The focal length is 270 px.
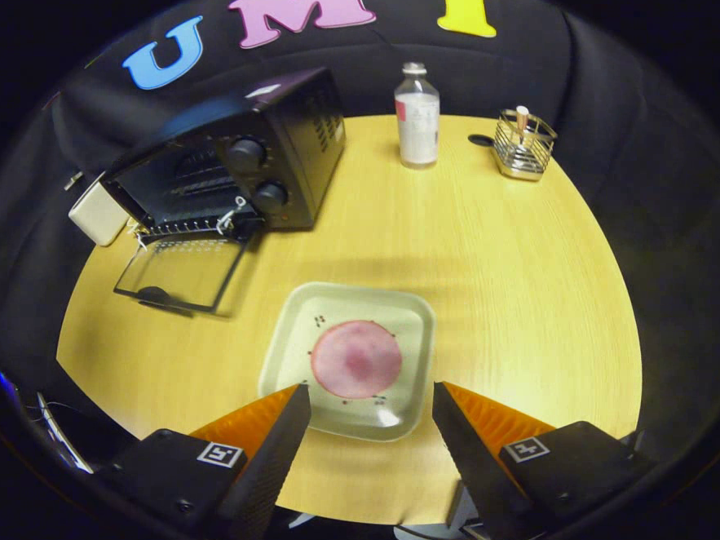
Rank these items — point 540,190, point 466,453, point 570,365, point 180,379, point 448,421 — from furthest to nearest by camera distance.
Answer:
point 540,190, point 180,379, point 570,365, point 448,421, point 466,453

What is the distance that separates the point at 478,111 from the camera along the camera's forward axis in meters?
0.57

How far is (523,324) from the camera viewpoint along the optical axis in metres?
0.22

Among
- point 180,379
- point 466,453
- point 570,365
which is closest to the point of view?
point 466,453

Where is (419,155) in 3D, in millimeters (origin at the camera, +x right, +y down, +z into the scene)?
(88, -200, 363)

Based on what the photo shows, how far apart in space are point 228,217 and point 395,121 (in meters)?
0.46

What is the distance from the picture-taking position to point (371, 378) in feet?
0.73

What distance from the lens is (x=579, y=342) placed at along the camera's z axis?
19.0cm

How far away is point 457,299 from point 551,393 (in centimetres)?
14.6

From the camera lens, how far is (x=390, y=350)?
236mm

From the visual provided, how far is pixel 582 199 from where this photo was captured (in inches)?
11.60

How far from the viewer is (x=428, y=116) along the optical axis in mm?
295

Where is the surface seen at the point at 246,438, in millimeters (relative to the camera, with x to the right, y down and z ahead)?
(-47, 78, 81)

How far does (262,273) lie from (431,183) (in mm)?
274

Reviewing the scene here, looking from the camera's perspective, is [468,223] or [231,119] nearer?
[231,119]

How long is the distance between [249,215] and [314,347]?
198 millimetres

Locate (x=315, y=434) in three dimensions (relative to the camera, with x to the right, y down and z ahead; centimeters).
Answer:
(-4.3, 17.5, 20.2)

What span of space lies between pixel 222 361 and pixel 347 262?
198 millimetres

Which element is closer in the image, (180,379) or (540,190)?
(180,379)

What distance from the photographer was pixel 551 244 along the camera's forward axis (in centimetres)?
26.2

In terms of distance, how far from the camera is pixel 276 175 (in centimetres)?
25.1

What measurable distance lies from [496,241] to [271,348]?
280 millimetres

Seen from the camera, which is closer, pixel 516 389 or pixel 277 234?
pixel 516 389
